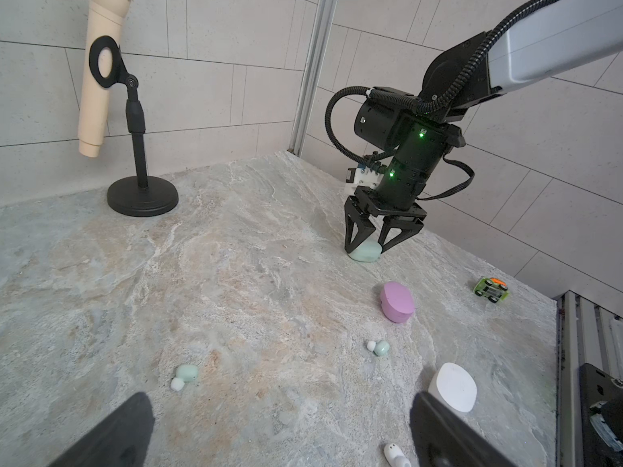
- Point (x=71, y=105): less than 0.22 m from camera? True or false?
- false
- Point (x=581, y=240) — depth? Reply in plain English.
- The camera depth at point (x=581, y=240) is 0.570 m.
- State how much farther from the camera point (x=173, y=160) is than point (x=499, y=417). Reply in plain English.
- Taking point (x=499, y=417) as the reference, point (x=173, y=160) is farther away by 0.255 m.
